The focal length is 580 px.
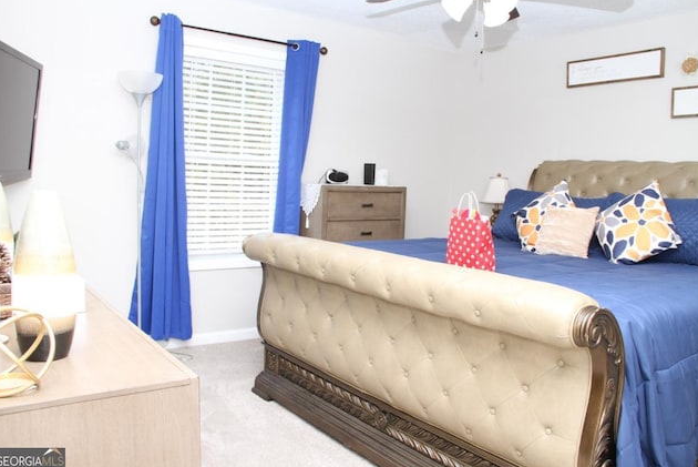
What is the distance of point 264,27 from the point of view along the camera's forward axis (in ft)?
13.8

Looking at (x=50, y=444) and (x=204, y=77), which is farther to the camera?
(x=204, y=77)

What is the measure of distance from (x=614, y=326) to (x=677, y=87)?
2915 millimetres

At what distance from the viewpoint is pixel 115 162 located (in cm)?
373

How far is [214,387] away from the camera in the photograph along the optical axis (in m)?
3.32

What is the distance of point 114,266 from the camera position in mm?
3787

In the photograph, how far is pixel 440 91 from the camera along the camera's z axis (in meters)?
5.31

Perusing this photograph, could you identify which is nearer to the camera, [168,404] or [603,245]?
[168,404]

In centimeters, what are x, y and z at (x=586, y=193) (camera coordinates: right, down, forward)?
(167, -28, 411)

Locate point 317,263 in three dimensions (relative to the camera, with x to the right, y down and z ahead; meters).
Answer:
(-0.14, 0.14, 2.65)

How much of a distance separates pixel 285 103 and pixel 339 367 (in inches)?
89.9

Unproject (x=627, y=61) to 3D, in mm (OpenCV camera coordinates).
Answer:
(1981, -1221, 4159)

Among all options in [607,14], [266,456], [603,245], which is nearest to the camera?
[266,456]

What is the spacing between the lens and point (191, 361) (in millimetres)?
3776

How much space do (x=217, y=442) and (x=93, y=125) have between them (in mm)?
2129

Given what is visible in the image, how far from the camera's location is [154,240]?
3773 mm

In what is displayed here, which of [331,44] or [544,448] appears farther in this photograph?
[331,44]

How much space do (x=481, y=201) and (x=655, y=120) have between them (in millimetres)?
1512

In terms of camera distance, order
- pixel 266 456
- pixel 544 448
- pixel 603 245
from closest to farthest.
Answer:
pixel 544 448 → pixel 266 456 → pixel 603 245

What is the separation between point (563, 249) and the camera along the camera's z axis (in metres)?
3.33

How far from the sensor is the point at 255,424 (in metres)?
2.85

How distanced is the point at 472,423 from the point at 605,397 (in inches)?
19.4

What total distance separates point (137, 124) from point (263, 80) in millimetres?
1024
